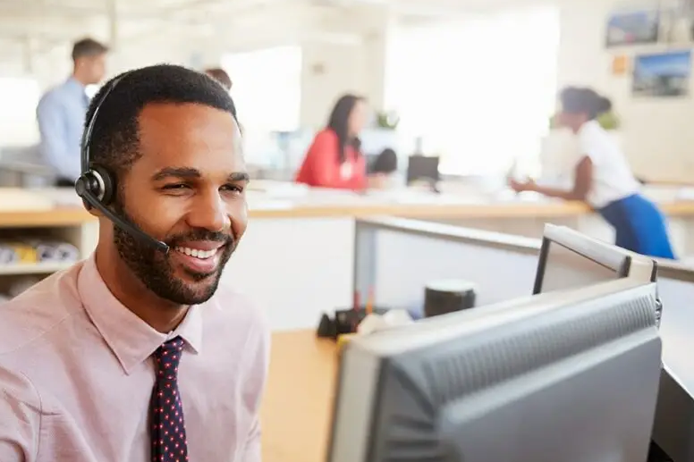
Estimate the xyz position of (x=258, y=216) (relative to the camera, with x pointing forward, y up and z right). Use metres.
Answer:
(2.84, 0.05, -0.32)

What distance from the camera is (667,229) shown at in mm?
3969

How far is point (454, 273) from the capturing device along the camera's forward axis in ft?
6.77

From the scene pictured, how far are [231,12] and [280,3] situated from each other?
1.05 m

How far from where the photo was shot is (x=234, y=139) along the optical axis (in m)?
0.98

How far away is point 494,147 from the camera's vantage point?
799 cm

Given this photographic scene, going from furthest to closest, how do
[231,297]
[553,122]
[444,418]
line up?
[553,122] → [231,297] → [444,418]

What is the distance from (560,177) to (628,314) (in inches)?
181

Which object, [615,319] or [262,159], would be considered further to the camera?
[262,159]

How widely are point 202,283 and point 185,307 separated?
63 millimetres

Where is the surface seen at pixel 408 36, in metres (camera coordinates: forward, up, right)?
(9.12, 2.25, 0.70)

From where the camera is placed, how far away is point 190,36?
42.3 ft

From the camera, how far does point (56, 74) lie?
1466cm

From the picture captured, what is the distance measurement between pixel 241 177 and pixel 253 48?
1164 cm

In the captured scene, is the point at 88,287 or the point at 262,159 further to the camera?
the point at 262,159

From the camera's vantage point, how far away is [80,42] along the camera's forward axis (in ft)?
13.1

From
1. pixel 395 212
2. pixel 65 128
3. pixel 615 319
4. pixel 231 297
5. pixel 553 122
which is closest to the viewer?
pixel 615 319

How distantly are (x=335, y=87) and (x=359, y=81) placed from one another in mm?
547

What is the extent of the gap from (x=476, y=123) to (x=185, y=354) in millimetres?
7501

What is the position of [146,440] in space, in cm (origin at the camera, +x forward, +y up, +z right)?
(96, -26, -24)

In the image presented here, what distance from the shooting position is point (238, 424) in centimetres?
110

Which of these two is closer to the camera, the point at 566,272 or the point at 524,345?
the point at 524,345

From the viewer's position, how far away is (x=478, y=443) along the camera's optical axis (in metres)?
0.47
